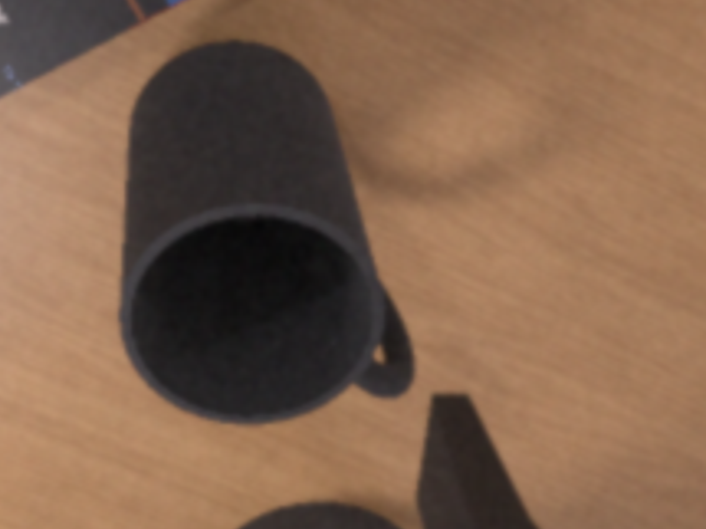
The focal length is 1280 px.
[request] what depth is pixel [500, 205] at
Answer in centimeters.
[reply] approximately 46.1 centimeters
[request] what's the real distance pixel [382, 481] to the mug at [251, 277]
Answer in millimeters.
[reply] approximately 139 millimeters
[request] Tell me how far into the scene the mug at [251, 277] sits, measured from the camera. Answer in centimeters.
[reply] approximately 41.6 centimeters
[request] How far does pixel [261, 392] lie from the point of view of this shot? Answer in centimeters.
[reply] approximately 36.6 centimeters
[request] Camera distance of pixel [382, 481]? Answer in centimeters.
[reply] approximately 52.1 centimeters
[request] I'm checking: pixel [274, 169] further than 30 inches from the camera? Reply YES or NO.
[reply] NO
